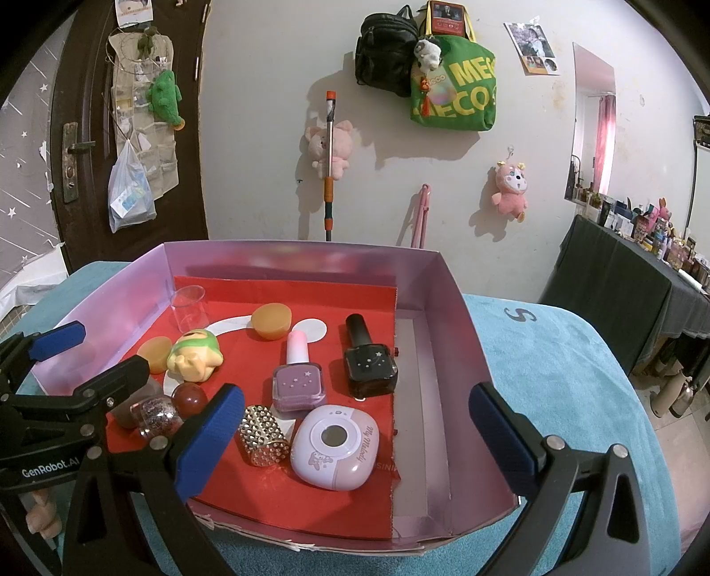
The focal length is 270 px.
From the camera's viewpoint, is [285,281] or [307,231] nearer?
[285,281]

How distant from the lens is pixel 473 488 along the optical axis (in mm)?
105

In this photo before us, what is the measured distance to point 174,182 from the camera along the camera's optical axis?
2.954 ft

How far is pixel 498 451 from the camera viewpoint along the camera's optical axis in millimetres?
75

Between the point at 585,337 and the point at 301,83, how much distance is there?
1.232m

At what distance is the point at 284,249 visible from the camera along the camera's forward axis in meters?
0.254

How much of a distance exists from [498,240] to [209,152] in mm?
1434

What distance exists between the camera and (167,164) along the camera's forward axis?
798 mm

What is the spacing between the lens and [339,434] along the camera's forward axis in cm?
13.3

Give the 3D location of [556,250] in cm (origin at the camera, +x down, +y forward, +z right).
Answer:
(-28.8, 106.8, 100.5)

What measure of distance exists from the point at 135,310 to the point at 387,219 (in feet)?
3.450

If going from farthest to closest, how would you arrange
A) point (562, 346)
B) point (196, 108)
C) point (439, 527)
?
point (196, 108) → point (562, 346) → point (439, 527)

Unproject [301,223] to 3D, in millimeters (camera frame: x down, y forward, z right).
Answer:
(-386, 1184, -249)

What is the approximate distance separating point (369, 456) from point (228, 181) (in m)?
1.332

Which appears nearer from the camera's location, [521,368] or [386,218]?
[521,368]

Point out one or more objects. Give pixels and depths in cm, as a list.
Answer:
- purple polish (297, 377): 17.3 cm
- red ball (190, 398): 14.7 cm
- lilac compact (335, 448): 12.6 cm
- studded cap (263, 437): 13.1 cm

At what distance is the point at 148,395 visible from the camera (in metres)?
0.146

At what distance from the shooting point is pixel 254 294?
0.881 feet
